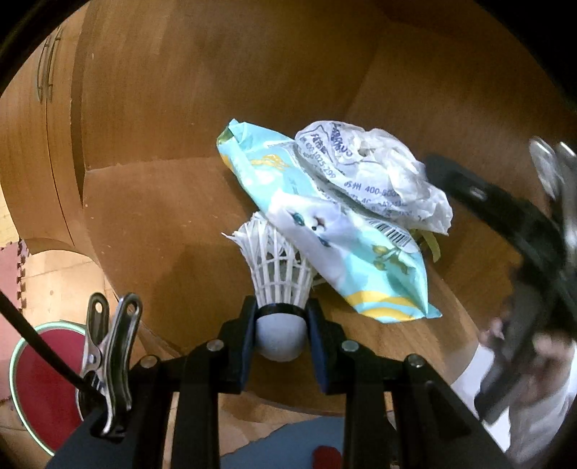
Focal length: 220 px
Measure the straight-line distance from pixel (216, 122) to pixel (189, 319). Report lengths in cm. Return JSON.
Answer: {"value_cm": 20.9}
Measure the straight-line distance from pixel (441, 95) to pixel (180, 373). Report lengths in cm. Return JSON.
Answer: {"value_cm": 39.7}
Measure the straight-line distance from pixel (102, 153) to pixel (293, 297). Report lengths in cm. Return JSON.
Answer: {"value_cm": 22.8}
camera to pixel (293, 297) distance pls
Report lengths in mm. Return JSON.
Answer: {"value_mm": 113}
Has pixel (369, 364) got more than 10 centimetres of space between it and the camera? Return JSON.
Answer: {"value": false}
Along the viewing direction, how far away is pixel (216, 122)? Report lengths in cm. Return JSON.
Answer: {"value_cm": 21.4}
